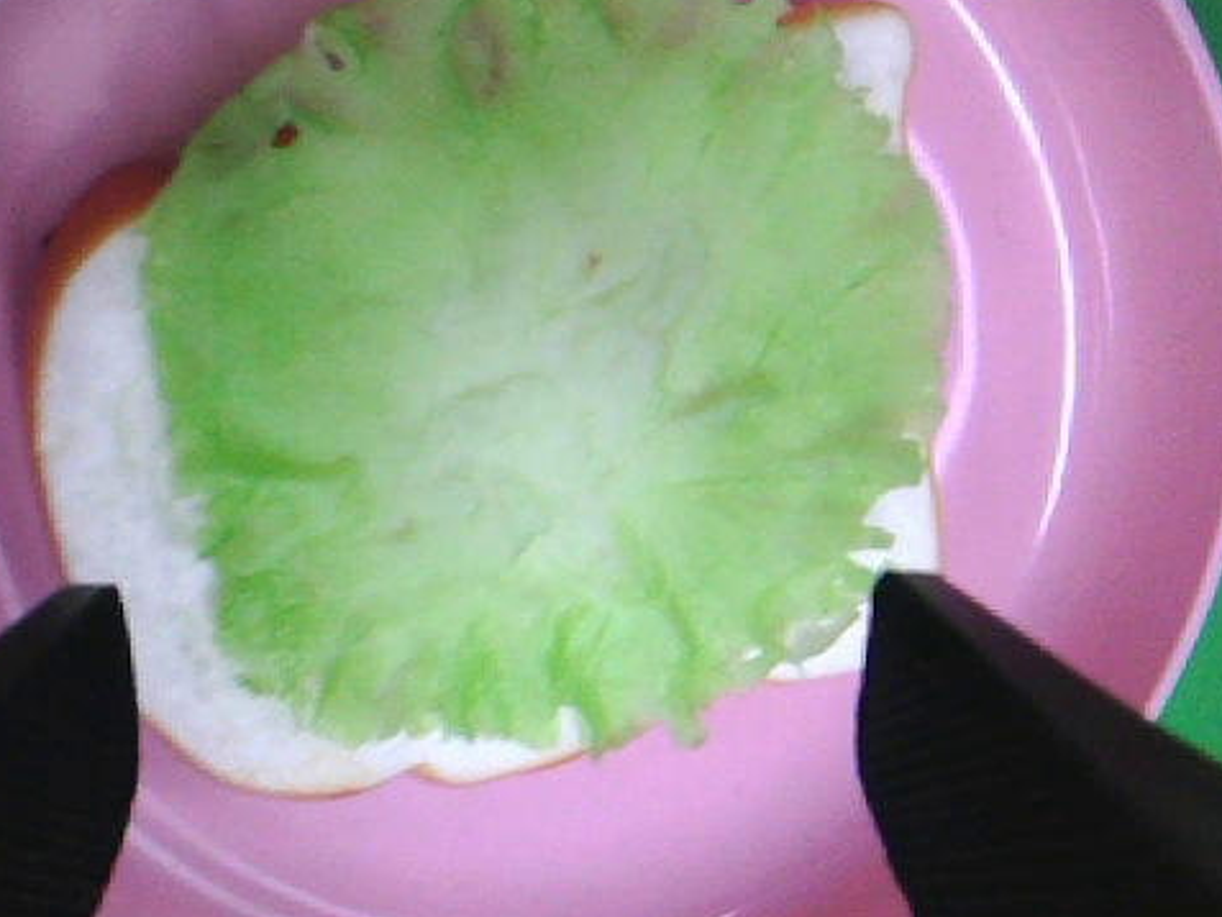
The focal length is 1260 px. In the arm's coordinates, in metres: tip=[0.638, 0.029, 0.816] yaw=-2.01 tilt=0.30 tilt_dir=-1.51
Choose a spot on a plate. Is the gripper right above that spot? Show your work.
Plate: at (662, 872)
Where the gripper would land: (388, 492)
Offset right in the image: about 0.053 m
Offset up in the image: about -0.081 m
Image right, in the arm's axes = (cos(yaw), sin(yaw)) = (cos(-2.01), sin(-2.01)) = (-0.425, -0.905)
Image up, in the arm's axes = (-sin(yaw), cos(yaw)) = (0.905, -0.425)
Move = offset right * image right + offset up * image up = 0.053 * (-0.425, -0.905) + (-0.081) * (0.905, -0.425) = (-0.096, -0.014) m
New position = tip + move = (0.638, 0.029) + (-0.096, -0.014) = (0.542, 0.015) m
Length of the move = sqrt((-0.096)^2 + (-0.014)^2) = 0.097 m
Lined up (within 0.02 m)? 0.097 >= 0.02, so no
